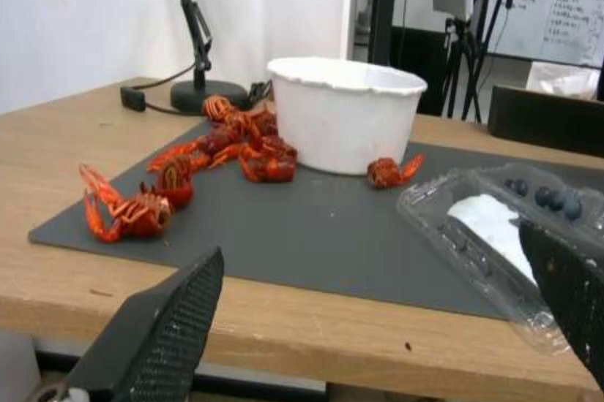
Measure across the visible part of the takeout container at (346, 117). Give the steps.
Physical size ≈ 17.7 cm
Opposite edges: (276, 108), (410, 126)
Apparent size = √((410 − 276)² + (126 − 108)²) = 135 px
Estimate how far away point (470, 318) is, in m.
0.271
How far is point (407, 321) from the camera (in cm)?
26.1
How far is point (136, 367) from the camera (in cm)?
7.2
